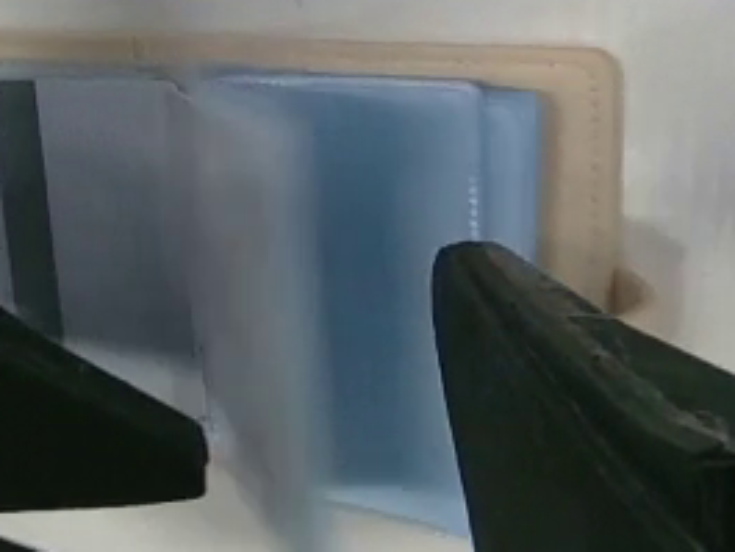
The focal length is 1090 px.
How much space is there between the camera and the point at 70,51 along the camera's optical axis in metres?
0.237

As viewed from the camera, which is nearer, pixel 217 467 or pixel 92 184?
pixel 92 184

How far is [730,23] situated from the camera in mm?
187

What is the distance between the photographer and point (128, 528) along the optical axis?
0.287 m

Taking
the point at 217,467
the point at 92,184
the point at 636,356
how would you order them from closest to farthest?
the point at 636,356, the point at 92,184, the point at 217,467

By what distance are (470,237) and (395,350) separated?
31 millimetres

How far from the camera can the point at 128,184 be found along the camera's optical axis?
0.239 meters

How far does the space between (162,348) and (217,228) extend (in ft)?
0.117

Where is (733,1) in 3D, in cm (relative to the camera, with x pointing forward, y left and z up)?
(18.5, -6.0, 4.6)

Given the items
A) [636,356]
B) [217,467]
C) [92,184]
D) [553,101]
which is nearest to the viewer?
[636,356]

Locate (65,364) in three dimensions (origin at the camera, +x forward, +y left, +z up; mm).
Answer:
(204, 57, -17)

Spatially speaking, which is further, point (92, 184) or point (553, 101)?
point (92, 184)

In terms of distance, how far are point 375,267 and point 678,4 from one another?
76 millimetres

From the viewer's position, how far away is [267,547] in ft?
0.885

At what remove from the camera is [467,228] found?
21.2cm

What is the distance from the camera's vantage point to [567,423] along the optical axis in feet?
0.333

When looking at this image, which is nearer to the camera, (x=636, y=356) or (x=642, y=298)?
(x=636, y=356)

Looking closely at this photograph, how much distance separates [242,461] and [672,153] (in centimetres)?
12.1

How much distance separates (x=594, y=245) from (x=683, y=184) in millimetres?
19

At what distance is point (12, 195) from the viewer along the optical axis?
0.252m

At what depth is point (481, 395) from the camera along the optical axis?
0.433 ft

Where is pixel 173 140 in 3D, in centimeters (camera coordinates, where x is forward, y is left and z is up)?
(23.1, 4.2, 2.9)

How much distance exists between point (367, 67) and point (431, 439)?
0.253 ft
